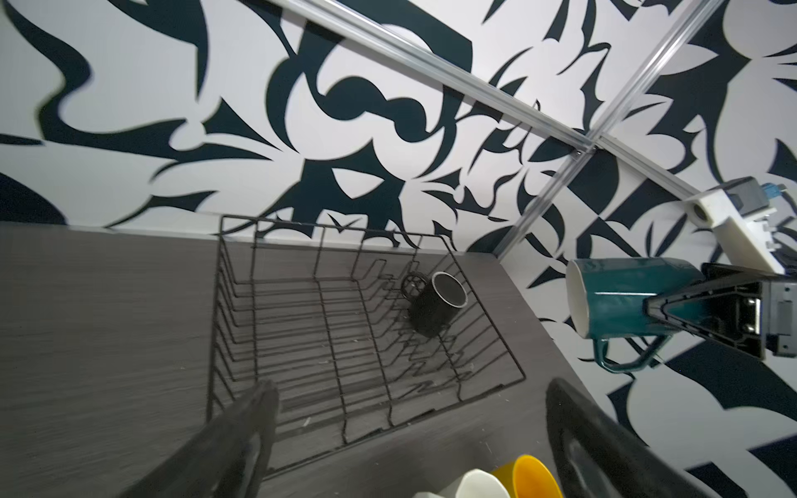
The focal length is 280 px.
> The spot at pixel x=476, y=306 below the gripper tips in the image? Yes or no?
No.
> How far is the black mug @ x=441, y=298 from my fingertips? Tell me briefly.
Looks like 413 mm.
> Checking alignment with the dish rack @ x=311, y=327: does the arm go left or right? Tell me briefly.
My answer: left.
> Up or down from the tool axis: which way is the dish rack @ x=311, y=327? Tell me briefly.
Move down.
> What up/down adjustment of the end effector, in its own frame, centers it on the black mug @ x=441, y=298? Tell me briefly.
The gripper should go 226 mm down.
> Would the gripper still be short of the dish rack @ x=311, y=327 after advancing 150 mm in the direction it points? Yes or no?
yes
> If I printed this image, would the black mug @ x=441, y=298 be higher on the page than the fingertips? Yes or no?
Yes.
